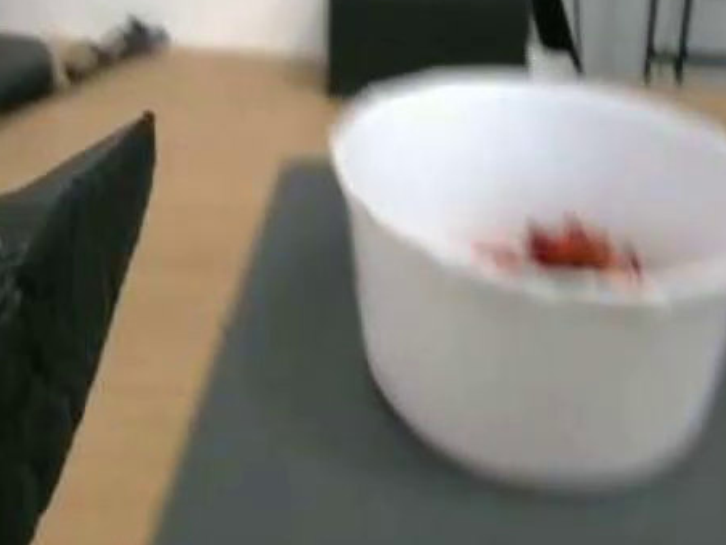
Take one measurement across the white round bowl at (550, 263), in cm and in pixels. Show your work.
True size ≈ 21.9 cm
Edges: (550, 82), (550, 486)
Size in the image = 486 − 82 = 404 px
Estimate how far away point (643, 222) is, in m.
0.48
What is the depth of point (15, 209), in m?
0.10
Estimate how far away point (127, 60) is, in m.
0.84
